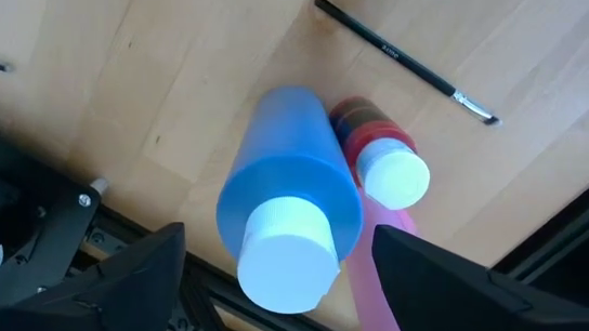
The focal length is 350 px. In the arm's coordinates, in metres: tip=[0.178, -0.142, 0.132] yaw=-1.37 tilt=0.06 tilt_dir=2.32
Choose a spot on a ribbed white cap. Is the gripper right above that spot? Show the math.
Ribbed white cap: pixel (287, 262)
Going straight down, the gripper lands at: (278, 238)
Offset right in the image ≈ 0.001 m
Offset up in the image ≈ 0.002 m
Image right, in the arm's axes = (cos(yaw), sin(yaw)) = (cos(-1.37), sin(-1.37)) = (0.199, -0.980)
Image up, in the arm's axes = (-sin(yaw), cos(yaw)) = (0.980, 0.199)
Move = offset right × image right + offset up × image up = 0.001 × (0.199, -0.980) + 0.002 × (0.980, 0.199) = (0.002, -0.001) m
Target = tip + move = (0.178, -0.142) + (0.002, -0.001) = (0.180, -0.143) m
Distance to move = √(0.002² + (-0.001)²) = 0.002 m
Lined up (within 0.02 m)? 0.002 < 0.02, so yes
